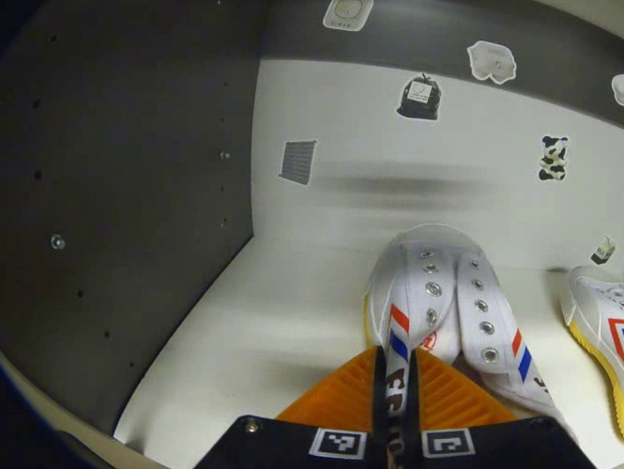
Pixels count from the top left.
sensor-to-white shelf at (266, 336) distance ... 19.9 cm.
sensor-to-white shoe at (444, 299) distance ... 15.0 cm.
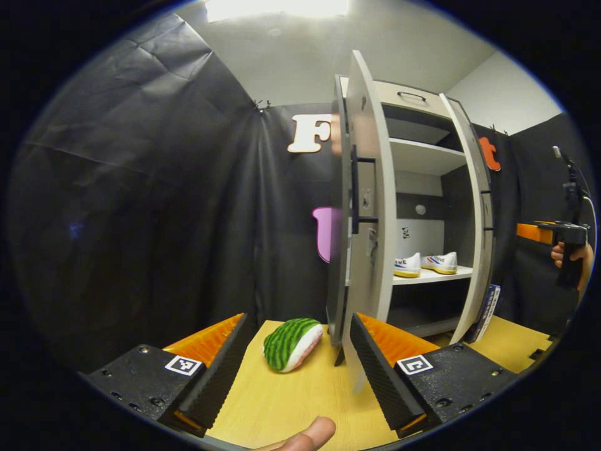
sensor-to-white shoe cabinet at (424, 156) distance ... 54.5 cm.
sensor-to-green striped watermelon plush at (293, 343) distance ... 44.8 cm.
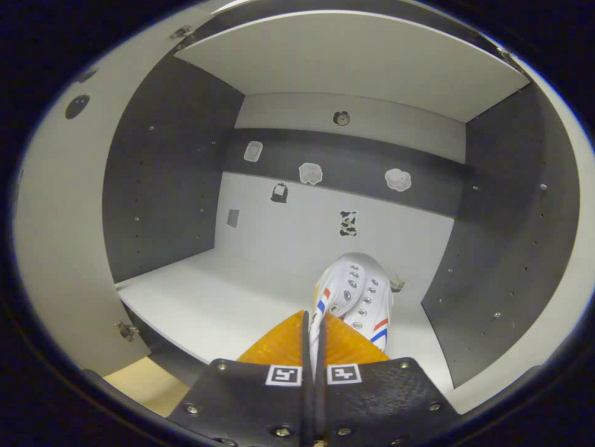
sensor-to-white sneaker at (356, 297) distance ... 14.9 cm.
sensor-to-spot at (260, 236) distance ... 43.0 cm.
